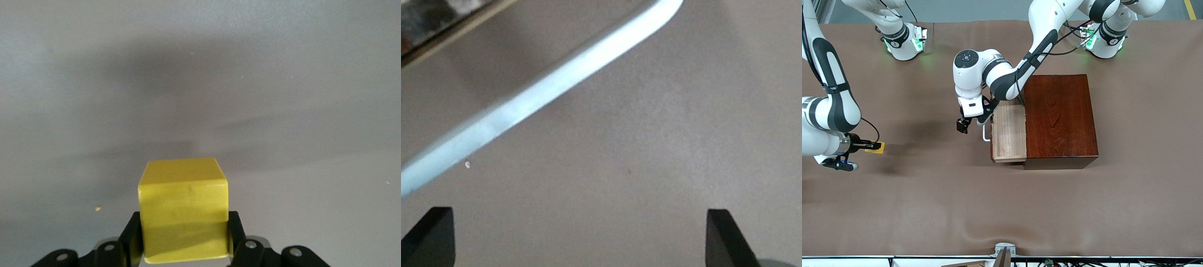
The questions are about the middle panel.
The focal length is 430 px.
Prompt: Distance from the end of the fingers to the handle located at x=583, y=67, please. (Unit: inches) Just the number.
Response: 2.9

